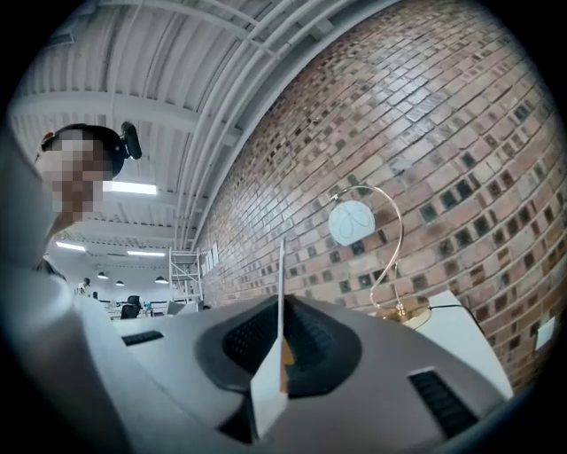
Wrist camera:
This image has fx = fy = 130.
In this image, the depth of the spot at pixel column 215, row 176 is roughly two hundred twenty centimetres.
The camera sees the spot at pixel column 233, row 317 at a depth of six centimetres.
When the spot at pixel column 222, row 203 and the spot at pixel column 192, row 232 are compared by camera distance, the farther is the spot at pixel column 192, row 232.
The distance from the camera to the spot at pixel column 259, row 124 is one hundred twelve centimetres.
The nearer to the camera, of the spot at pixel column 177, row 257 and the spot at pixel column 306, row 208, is the spot at pixel column 306, row 208.
